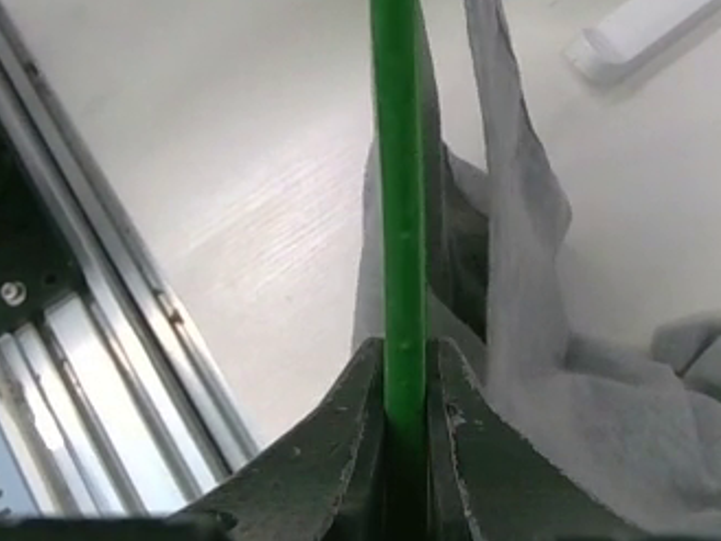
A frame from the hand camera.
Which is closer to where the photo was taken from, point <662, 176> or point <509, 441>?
point <509, 441>
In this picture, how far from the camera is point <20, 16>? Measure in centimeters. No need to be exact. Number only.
57
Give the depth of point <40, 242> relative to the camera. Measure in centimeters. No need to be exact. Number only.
51
